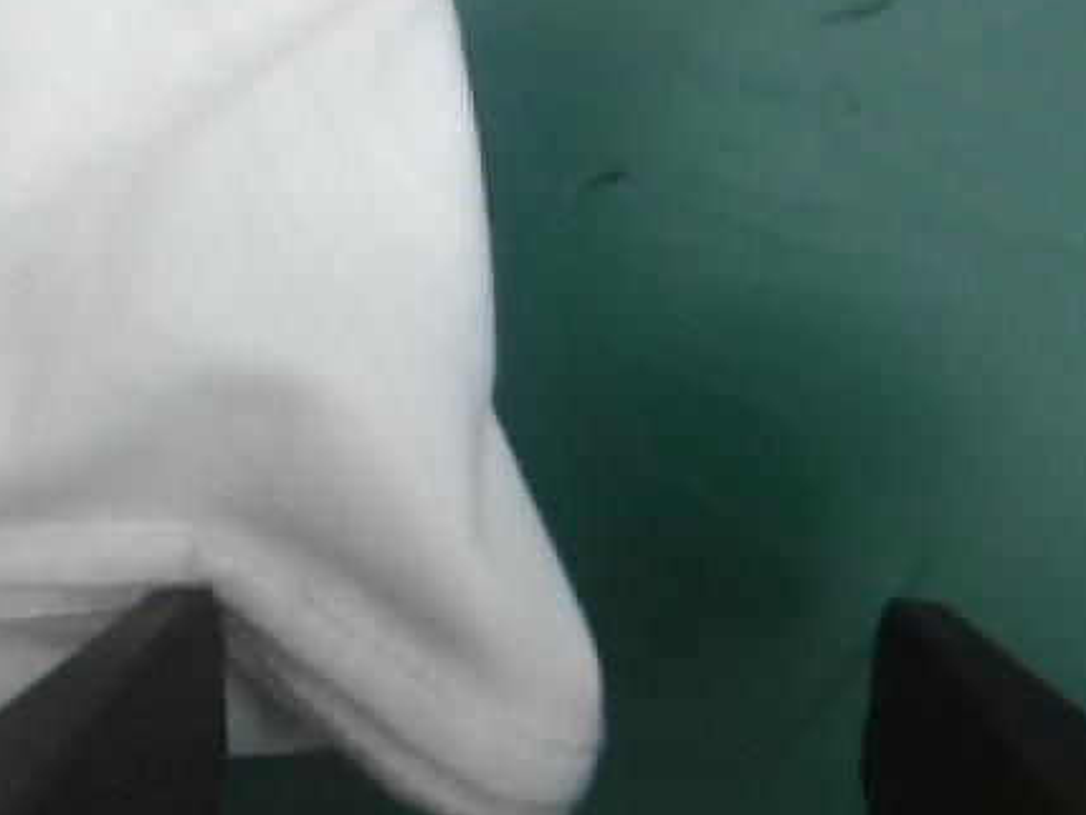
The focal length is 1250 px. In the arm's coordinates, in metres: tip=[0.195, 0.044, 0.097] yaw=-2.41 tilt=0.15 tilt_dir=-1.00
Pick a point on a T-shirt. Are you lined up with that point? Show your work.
T-shirt: at (110, 264)
Going straight down, the gripper lands at: (547, 678)
Error right in the image: about -0.042 m
Error up in the image: about 0.039 m
Image right, in the arm's axes = (cos(yaw), sin(yaw)) = (cos(-2.41), sin(-2.41)) = (-0.744, -0.668)
Image up, in the arm's axes = (-sin(yaw), cos(yaw)) = (0.668, -0.744)
Move = error right * image right + error up * image up = -0.042 * (-0.744, -0.668) + 0.039 * (0.668, -0.744) = (0.057, -0.001) m
New position = tip + move = (0.195, 0.044) + (0.057, -0.001) = (0.252, 0.043) m
Distance to move = sqrt(0.057^2 + (-0.001)^2) = 0.057 m
Lined up (within 0.02 m)? 0.057 >= 0.02, so no
